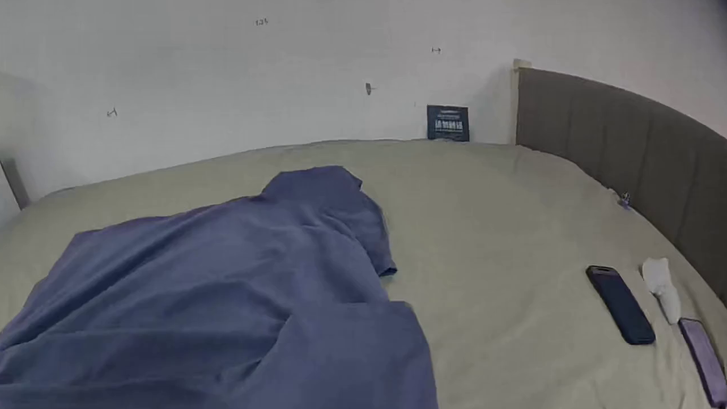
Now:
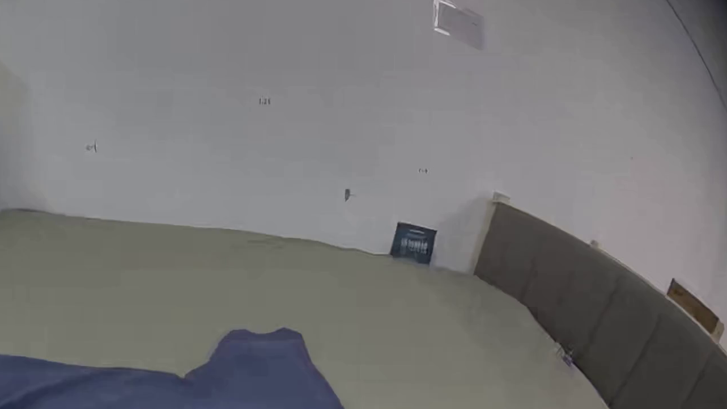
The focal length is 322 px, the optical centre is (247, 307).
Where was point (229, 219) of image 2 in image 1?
[261, 140]
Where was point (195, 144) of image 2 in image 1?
[208, 80]
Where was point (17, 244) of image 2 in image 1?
[66, 213]
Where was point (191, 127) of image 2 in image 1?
[199, 66]
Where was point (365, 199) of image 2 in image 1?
[387, 89]
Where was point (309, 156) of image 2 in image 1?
[319, 61]
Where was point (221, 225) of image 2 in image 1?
[254, 148]
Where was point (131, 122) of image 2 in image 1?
[141, 79]
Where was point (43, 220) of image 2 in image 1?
[85, 191]
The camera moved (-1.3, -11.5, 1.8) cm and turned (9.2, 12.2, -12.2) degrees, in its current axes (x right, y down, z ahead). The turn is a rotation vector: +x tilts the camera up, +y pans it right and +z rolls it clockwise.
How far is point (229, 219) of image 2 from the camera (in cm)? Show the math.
Match in image 1: (261, 140)
Lens distortion: too large to triangulate
Depth ≈ 115.8 cm
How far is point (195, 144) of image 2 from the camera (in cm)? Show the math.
Match in image 1: (208, 80)
Lens distortion: too large to triangulate
Depth ≈ 103.3 cm
